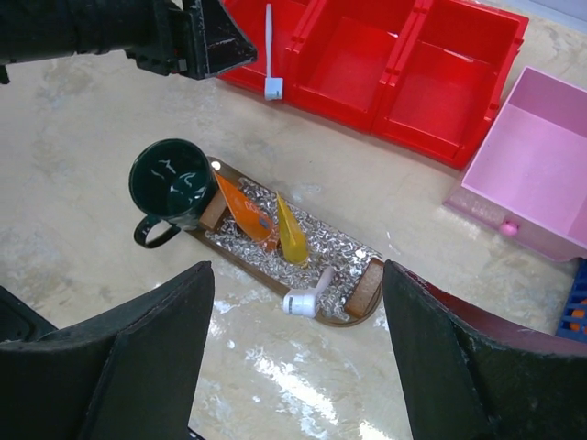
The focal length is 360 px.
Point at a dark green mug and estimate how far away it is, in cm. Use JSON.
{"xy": [171, 182], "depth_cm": 44.7}
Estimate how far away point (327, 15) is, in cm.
46.6
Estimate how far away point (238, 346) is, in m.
0.44
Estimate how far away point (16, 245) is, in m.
0.50
